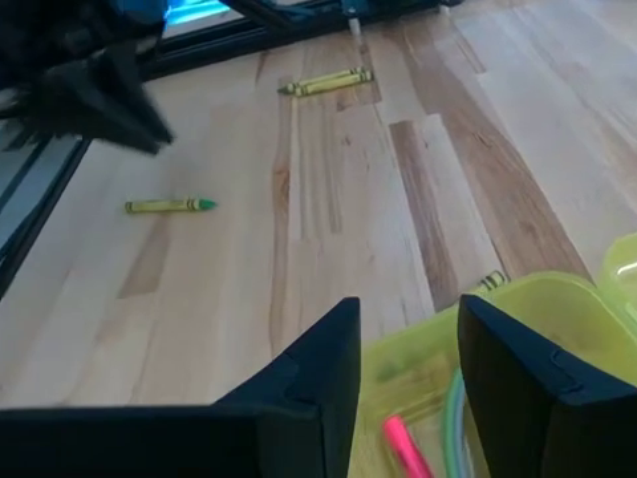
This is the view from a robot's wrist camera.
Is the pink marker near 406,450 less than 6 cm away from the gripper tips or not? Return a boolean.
false
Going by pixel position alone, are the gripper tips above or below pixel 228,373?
above
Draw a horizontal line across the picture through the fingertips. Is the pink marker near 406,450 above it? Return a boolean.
false
